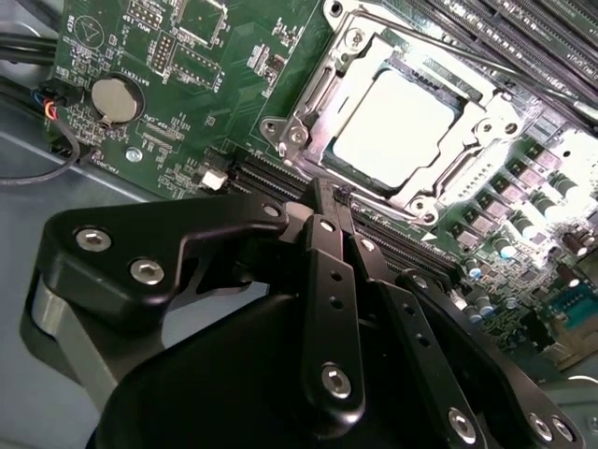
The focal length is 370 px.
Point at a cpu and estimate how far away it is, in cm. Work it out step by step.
Location: (392, 127)
Endpoints: (367, 175), (423, 90)
Apparent span = sqrt((423 - 367)**2 + (175 - 90)**2) = 102 px
True span ~ 4.3 cm
Depth = focal length * true span / apparent span = 370 * 4.3 / 102 = 15.6 cm
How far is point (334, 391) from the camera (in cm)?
6.1
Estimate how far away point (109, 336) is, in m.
0.067
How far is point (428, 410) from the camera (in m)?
0.066
